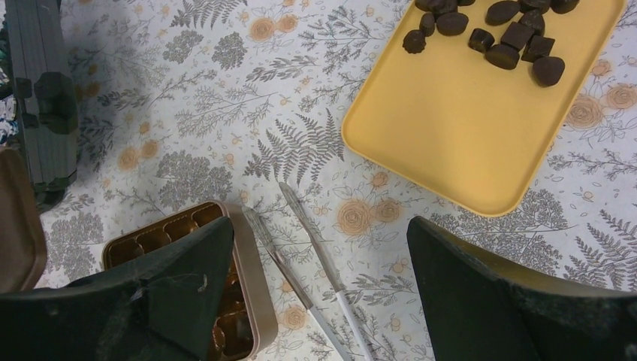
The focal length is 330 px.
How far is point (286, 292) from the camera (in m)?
0.40
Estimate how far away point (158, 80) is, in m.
0.52
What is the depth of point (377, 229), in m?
0.39
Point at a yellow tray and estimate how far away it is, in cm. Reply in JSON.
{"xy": [451, 128], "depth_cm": 38.7}
